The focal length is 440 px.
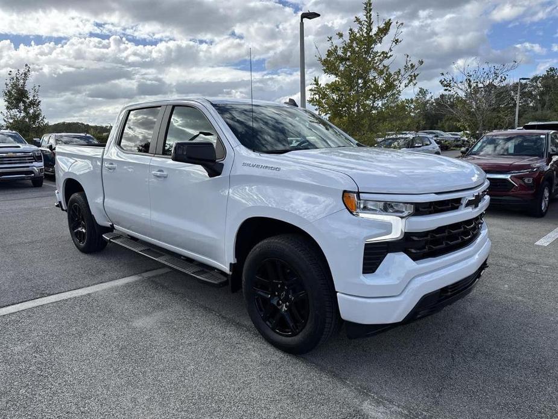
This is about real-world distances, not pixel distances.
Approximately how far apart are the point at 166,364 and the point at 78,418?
665 millimetres

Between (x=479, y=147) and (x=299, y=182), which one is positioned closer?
(x=299, y=182)

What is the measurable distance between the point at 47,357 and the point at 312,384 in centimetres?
190

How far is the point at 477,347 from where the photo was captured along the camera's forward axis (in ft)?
10.7

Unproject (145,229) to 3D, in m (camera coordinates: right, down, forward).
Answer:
(-1.33, 0.20, 4.37)

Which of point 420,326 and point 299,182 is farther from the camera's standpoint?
point 420,326

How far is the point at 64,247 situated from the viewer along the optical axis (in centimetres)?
616

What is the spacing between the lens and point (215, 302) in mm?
4125

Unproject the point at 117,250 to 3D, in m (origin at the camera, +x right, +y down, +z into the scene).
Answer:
(-2.17, 0.55, 5.89)

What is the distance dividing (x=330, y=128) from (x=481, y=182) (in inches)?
71.3

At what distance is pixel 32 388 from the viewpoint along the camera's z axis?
274 centimetres

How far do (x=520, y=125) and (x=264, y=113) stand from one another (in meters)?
54.9

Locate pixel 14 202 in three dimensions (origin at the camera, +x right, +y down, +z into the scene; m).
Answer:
(-6.35, -0.17, 10.51)

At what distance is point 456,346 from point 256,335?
1.51 meters

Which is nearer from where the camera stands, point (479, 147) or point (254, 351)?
point (254, 351)

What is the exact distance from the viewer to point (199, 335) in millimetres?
3453

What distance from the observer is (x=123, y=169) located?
15.0 ft

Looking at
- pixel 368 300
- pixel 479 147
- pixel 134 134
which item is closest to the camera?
pixel 368 300

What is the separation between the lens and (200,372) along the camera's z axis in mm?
2924

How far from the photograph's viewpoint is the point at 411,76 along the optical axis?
10.2m

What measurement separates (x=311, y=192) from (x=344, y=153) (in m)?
0.87

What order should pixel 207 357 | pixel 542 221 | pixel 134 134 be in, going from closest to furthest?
pixel 207 357
pixel 134 134
pixel 542 221

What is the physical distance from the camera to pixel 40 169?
13336 mm
